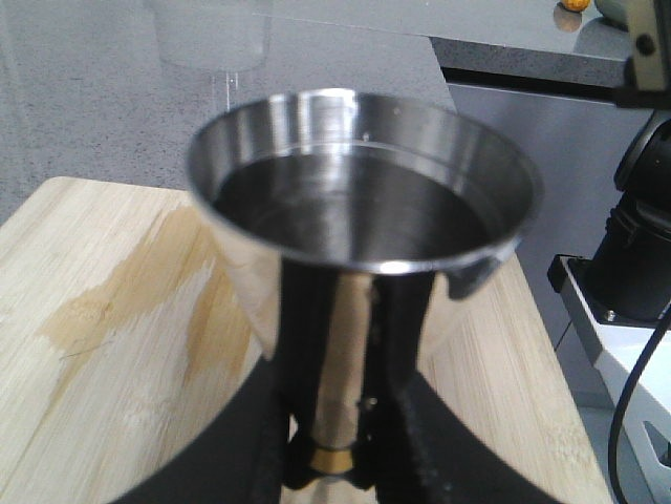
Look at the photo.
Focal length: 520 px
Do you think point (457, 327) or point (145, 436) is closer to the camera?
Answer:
point (145, 436)
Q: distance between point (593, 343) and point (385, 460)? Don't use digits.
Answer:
forty-one centimetres
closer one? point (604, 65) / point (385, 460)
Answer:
point (385, 460)
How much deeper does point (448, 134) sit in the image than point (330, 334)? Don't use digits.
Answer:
three centimetres
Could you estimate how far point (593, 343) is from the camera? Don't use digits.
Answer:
forty-three centimetres
